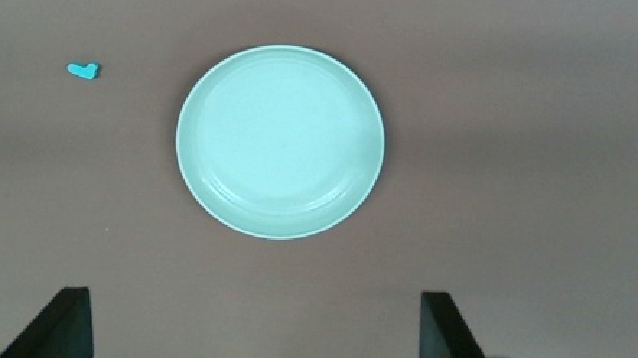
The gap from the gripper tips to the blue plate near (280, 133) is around 39 cm.
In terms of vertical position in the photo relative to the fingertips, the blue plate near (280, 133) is further up.
